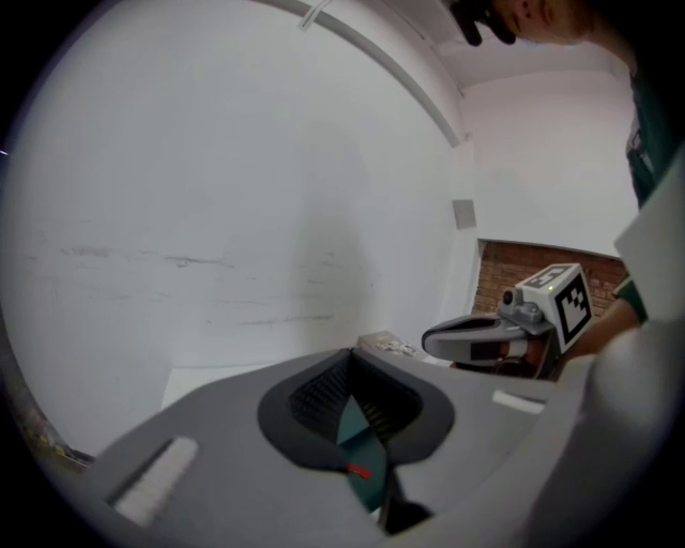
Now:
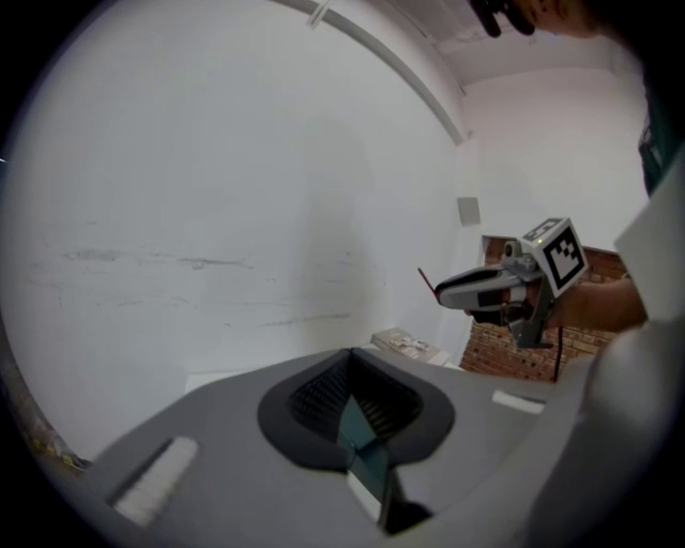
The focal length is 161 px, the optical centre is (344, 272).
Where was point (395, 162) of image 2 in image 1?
[384, 163]
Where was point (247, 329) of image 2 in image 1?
[230, 326]
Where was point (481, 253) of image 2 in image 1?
[476, 256]
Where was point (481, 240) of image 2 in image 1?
[476, 243]
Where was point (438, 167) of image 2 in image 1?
[432, 169]
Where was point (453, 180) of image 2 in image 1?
[448, 182]
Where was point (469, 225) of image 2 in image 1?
[464, 228]
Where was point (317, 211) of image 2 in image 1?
[300, 212]
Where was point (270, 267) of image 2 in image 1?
[252, 266]
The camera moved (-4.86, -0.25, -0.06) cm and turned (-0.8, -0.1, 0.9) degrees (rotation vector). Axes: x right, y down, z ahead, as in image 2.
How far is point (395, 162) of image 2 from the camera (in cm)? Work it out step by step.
Match in image 1: (384, 163)
Lens distortion: too large to triangulate
Depth by eye ≈ 54.9 cm
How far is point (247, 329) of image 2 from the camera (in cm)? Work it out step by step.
Match in image 1: (230, 326)
Lens distortion: too large to triangulate
Depth by eye ≈ 35.3 cm
